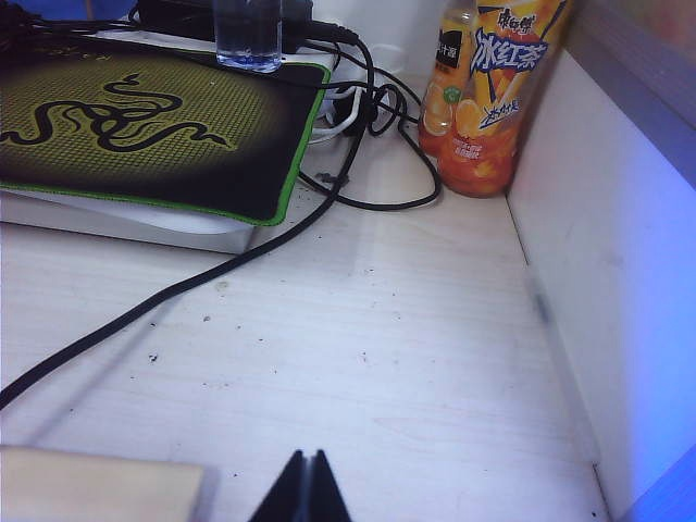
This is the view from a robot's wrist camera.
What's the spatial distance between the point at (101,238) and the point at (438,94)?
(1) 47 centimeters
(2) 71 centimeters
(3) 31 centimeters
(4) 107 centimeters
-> 3
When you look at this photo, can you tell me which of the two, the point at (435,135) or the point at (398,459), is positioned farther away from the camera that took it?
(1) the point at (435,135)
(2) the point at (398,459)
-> 1
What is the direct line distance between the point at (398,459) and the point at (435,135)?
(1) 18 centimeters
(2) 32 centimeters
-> 2
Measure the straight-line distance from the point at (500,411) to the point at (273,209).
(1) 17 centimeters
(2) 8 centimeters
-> 1
